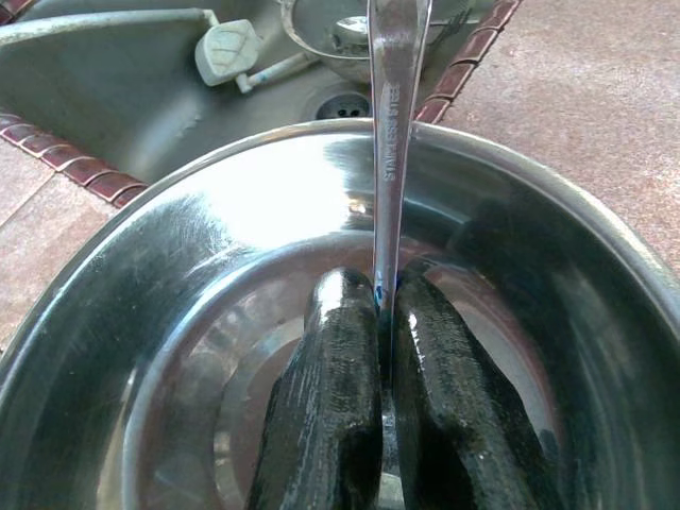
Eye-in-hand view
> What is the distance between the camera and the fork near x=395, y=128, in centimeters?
8.9 centimeters
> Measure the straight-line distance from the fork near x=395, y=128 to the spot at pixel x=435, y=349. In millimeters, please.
47 millimeters
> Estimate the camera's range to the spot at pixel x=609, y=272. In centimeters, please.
9.0 centimeters
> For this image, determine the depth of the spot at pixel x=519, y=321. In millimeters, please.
107 millimeters
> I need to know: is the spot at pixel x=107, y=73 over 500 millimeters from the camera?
no
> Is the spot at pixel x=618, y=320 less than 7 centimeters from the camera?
no
